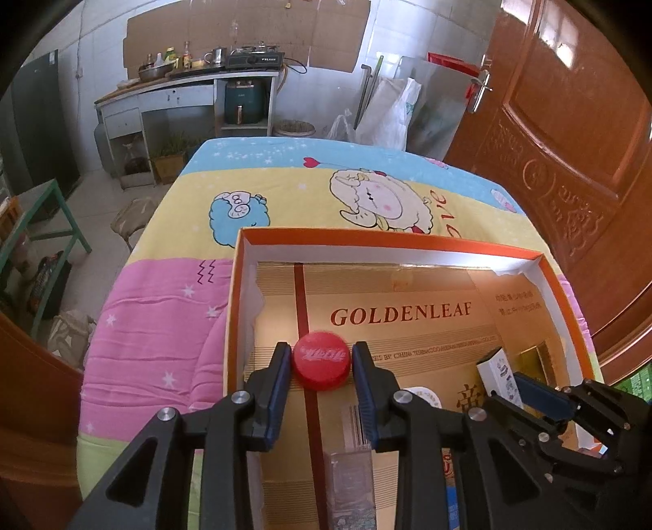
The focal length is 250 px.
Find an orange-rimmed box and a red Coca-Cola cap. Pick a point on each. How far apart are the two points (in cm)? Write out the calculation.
Orange-rimmed box: at (431, 302), depth ≈ 16.7 cm
Red Coca-Cola cap: at (320, 356), depth ≈ 11.9 cm
Difference across the image ≈ 8.1 cm
Depth difference = 16.7 - 11.9 = 4.8 cm
Distance = √(difference across the image² + depth difference²) = √(8.1² + 4.8²) = 9.4 cm
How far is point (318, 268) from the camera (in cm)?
17.0
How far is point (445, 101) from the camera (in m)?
1.00
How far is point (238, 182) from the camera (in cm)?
22.6
